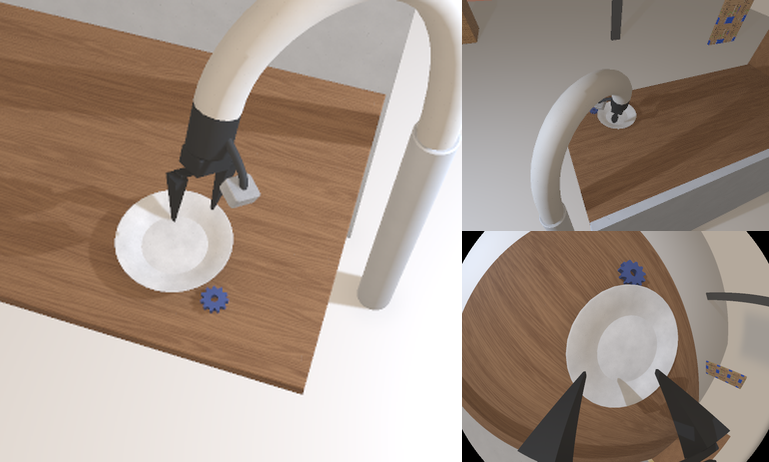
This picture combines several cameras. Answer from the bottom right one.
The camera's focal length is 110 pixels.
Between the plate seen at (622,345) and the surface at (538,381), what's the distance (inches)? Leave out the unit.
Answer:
5.6
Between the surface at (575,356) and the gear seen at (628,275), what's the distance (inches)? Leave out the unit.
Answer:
5.3
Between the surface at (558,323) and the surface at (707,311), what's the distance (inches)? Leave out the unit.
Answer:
97.3
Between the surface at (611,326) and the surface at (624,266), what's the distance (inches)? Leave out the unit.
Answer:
3.8
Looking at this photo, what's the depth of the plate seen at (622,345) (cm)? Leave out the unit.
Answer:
16.5
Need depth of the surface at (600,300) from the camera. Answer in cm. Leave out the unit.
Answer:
12.0
